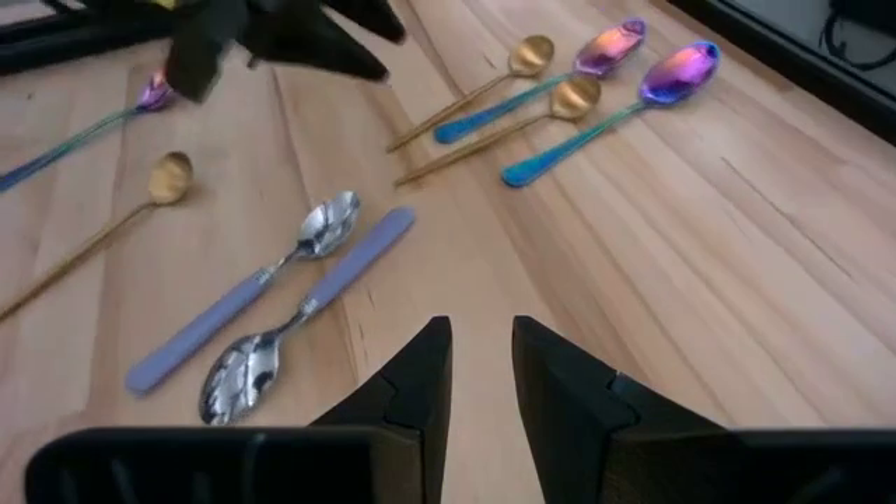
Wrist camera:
Horizontal and vertical move so the jaws point at the purple-and-teal spoon at <157, 97> (cm)? Left 26.7 centimetres, then up 4.6 centimetres
You're trying to reach the gold spoon at <529, 58>. Move left or right? Right
How far ahead of the fingertips is the gold spoon at <529, 58>, measured along the gripper's pointing direction (cm)? 33.0 centimetres
How far does the TCP still need to travel forward to reach the level of the silver spoon at <328, 224> (cm)? 17.8 centimetres
Which way is the silver spoon at <328, 224> from the fingertips, left or right, and how far (cm)? Left 8.4 centimetres
Straight-line distance, gripper fingertips to the lavender handle at <154, 368> (cm)? 22.1 centimetres
